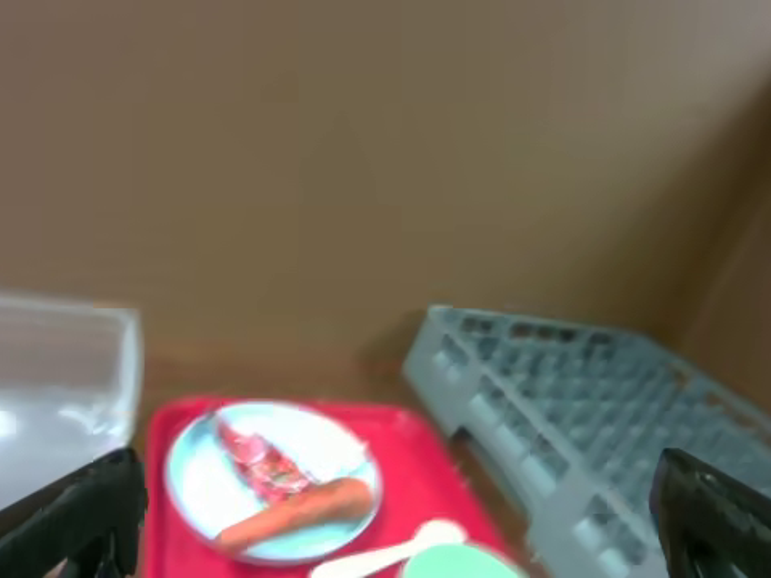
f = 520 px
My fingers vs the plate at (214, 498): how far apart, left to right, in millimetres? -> left: 154 mm
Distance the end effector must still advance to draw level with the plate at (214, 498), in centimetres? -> 24 cm
